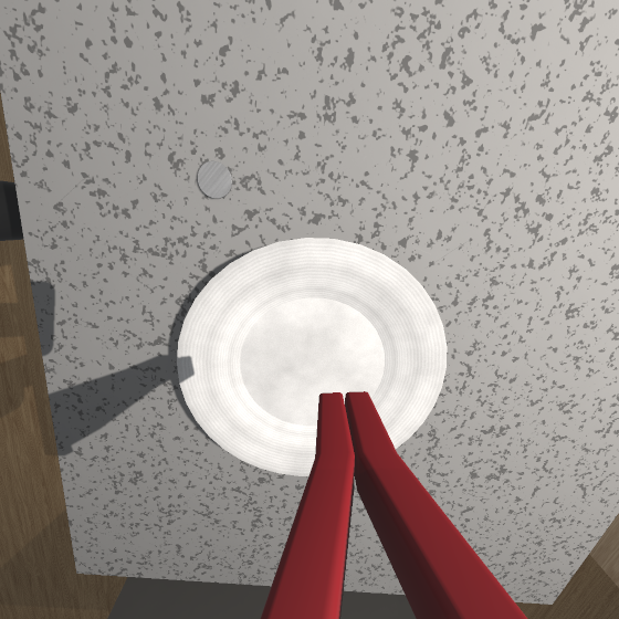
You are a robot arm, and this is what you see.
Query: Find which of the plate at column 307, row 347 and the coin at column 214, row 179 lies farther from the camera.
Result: plate
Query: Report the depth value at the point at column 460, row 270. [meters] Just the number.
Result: 0.208
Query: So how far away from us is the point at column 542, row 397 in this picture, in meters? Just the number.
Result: 0.248
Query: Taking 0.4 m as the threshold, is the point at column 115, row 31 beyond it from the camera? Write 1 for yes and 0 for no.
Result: 0
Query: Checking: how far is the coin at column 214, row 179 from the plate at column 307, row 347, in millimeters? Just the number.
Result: 140
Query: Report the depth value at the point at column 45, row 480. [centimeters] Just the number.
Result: 143.2
